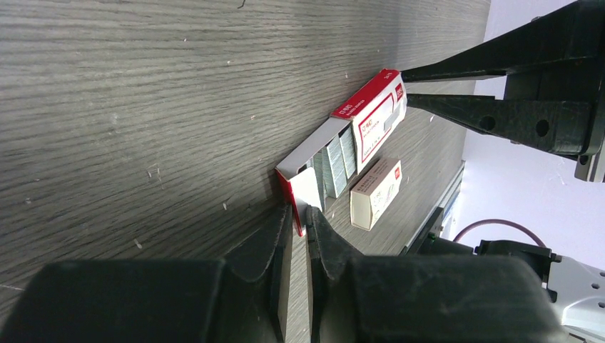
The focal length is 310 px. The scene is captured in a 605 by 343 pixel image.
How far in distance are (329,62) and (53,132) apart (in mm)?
125

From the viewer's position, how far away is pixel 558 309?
311mm

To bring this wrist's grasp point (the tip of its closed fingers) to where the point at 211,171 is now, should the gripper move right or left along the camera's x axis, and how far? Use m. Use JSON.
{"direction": "left", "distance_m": 0.031}

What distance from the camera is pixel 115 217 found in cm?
8.8

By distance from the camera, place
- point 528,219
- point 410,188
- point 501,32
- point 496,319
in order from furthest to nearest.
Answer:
point 528,219 > point 501,32 > point 410,188 > point 496,319

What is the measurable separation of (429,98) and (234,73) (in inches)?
5.36

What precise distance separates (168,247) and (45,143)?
4.8 centimetres

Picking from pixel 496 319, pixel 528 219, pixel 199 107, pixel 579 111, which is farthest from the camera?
pixel 528 219

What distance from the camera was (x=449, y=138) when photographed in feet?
1.560

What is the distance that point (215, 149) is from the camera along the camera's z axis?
0.112m

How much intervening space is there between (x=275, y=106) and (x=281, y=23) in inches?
1.30

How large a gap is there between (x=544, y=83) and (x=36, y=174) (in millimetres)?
213

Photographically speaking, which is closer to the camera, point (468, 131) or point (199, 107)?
point (199, 107)

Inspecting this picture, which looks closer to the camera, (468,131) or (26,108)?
(26,108)

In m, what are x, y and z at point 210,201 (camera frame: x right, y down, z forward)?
(-0.034, 0.010, 0.115)

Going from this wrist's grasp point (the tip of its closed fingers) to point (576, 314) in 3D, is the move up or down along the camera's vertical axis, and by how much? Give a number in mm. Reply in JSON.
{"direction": "down", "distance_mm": 124}

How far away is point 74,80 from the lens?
7.3 cm

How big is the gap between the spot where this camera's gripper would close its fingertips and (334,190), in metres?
0.026

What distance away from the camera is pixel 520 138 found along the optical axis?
148mm

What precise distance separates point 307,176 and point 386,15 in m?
0.133

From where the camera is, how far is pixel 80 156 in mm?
78

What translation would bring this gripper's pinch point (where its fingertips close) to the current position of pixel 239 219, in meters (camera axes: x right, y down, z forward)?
(-0.024, 0.002, -0.020)

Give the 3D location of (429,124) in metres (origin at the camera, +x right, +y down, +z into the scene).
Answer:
(0.150, -0.057, 0.361)

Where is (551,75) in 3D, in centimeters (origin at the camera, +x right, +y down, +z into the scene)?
(12.5, -4.9, 15.2)

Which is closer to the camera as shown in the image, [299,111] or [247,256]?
[247,256]

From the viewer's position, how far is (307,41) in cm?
14.2

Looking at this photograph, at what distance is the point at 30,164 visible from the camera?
7.0 centimetres
